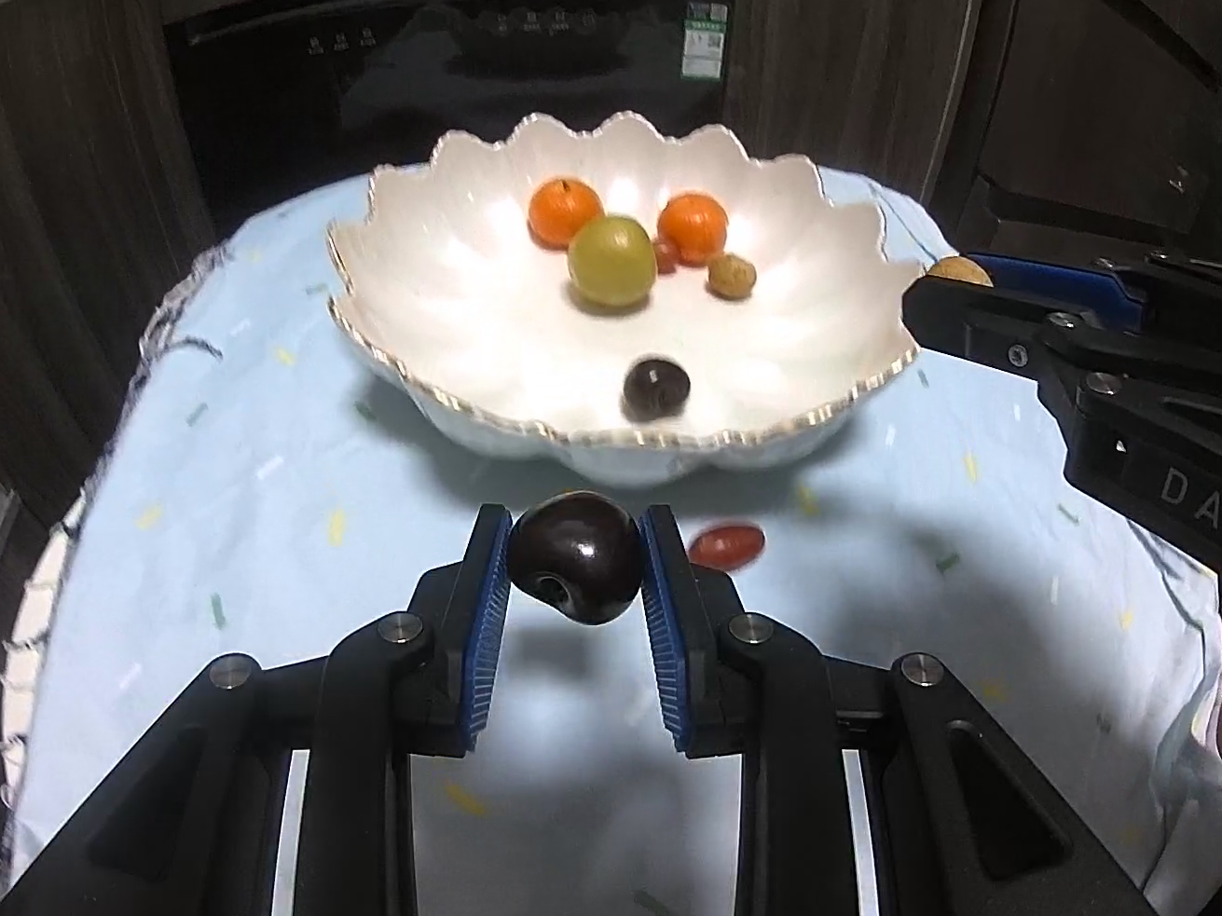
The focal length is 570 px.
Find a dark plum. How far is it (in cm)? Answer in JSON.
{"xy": [572, 551], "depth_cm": 10.5}
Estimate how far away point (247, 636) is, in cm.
17.0
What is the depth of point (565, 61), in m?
0.505
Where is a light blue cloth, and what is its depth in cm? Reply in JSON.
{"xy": [278, 497], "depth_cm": 21.6}
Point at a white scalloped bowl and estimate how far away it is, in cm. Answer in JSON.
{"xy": [453, 307], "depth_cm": 29.7}
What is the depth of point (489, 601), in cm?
8.7
